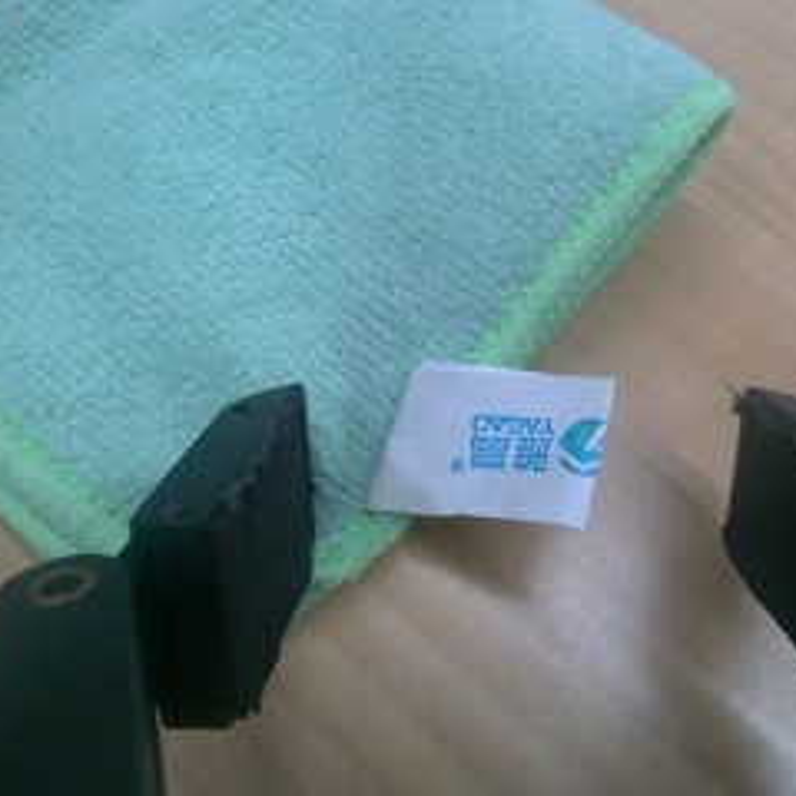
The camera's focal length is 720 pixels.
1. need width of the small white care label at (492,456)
27 mm
